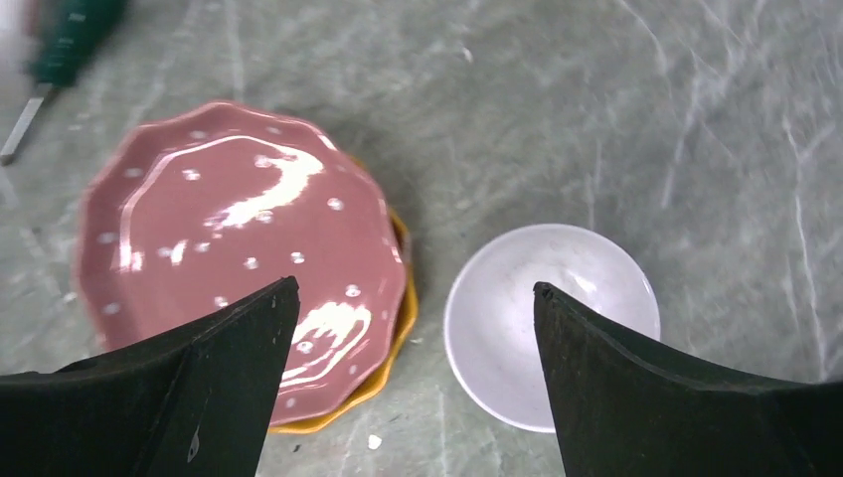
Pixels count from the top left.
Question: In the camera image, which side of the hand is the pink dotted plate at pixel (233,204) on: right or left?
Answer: left

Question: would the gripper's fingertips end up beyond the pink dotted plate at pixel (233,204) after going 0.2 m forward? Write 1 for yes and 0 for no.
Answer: 1

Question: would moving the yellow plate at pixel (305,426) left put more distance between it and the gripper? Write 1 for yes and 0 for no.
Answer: 1

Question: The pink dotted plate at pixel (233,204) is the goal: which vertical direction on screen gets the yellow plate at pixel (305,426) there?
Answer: up

